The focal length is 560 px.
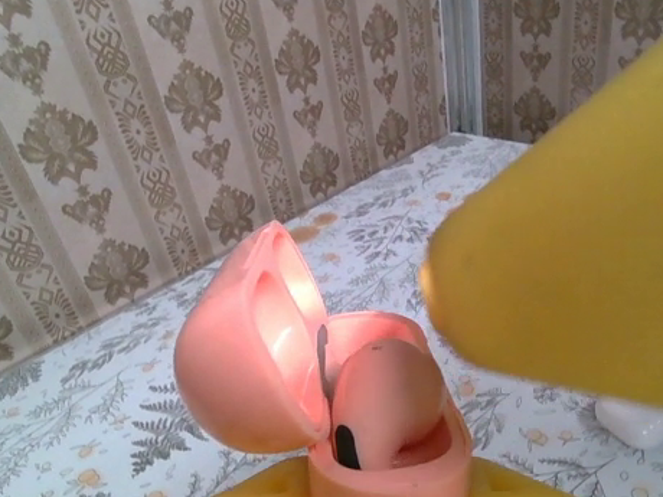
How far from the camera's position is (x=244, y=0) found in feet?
2.019

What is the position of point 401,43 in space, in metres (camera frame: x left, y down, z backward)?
(-0.097, -0.281, -0.785)

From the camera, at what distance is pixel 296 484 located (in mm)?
76

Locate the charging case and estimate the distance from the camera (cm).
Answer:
(257,356), 6.0 cm

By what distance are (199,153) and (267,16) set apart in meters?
0.169

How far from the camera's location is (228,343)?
6.1cm

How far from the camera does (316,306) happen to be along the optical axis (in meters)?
0.104

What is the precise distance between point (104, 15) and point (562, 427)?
1.682ft

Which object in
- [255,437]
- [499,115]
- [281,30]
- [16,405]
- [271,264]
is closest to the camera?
[255,437]

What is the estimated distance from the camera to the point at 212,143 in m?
0.633

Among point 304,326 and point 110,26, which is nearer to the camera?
point 304,326

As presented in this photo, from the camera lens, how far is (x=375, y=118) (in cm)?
79.0

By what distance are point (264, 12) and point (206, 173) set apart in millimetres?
186

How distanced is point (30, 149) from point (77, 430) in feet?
0.822

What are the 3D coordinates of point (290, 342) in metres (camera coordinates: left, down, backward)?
(0.006, 0.013, -0.077)

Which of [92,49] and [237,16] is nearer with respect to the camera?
[92,49]

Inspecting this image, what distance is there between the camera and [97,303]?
590mm

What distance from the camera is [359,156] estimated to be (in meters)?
0.785
